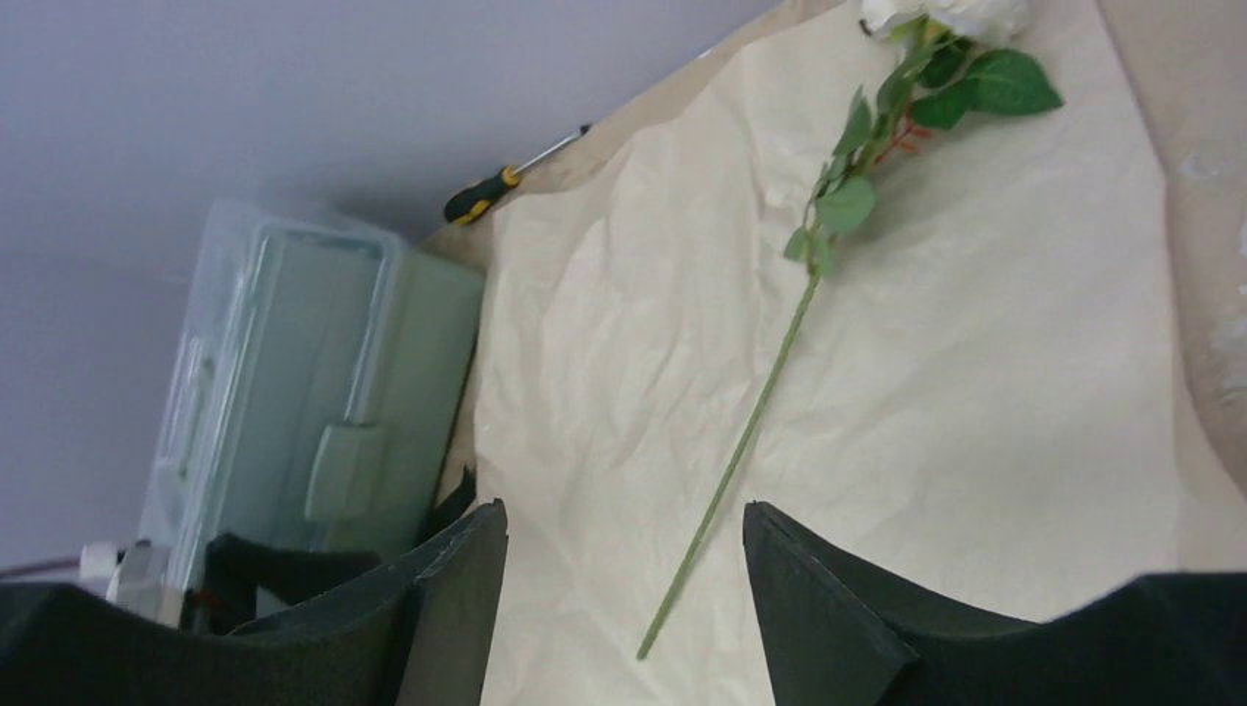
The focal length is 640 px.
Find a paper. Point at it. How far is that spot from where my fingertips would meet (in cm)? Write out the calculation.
Where the fingertips would meet: at (624, 518), depth: about 14.6 cm
Paper: at (1000, 368), depth: about 32.0 cm
Forward = object depth - fingertip depth = 32.0 - 14.6 = 17.4 cm
Right of the fingertips: about 18.7 cm
Down from the fingertips: about -3.2 cm
Distance = sqrt(forward^2 + right^2 + down^2) = sqrt(17.4^2 + 18.7^2 + (-3.2)^2) = 25.7 cm
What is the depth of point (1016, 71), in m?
0.315
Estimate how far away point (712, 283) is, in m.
0.449
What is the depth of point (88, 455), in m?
0.721
